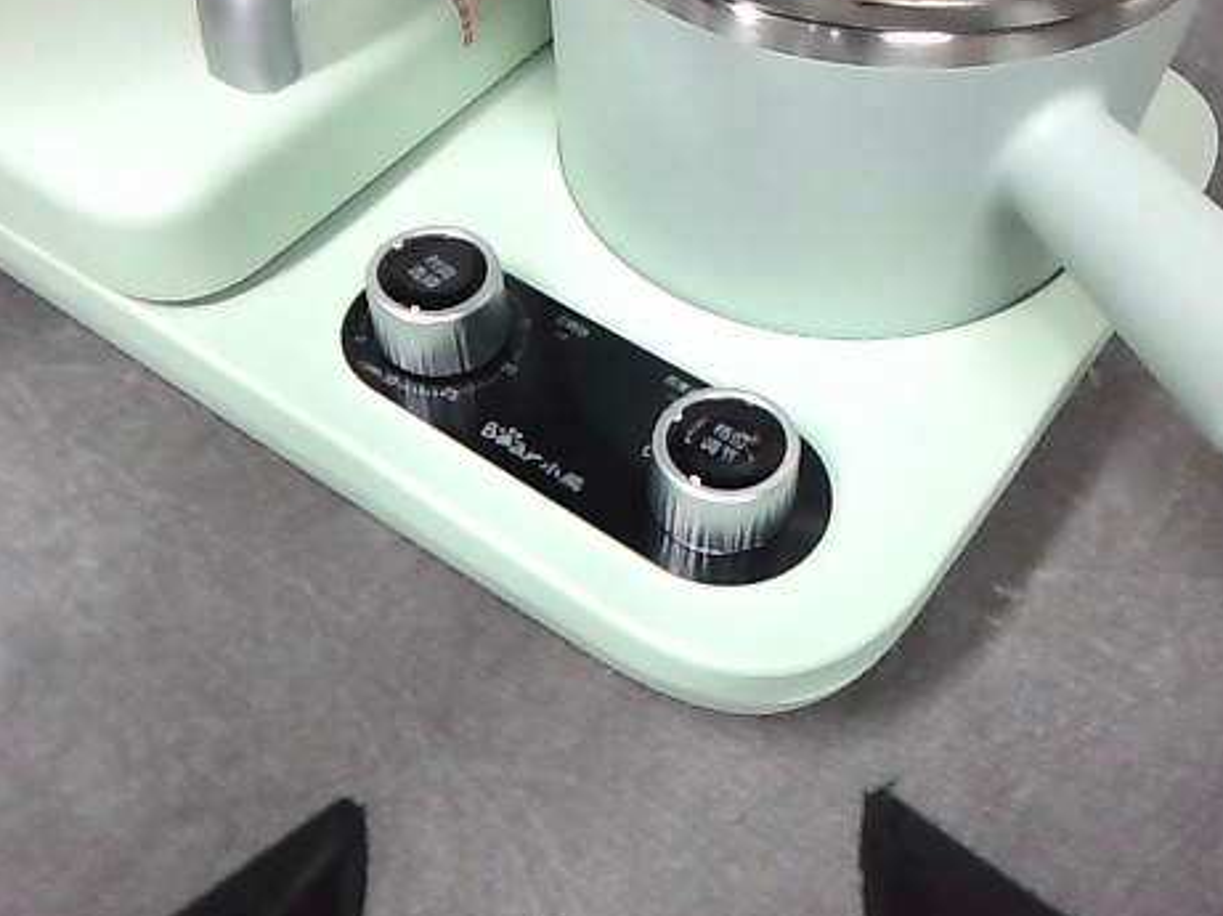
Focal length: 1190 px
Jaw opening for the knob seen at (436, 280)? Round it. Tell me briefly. A grasp on the knob seen at (436, 280) requires a jaw opening of about 0.03 m.
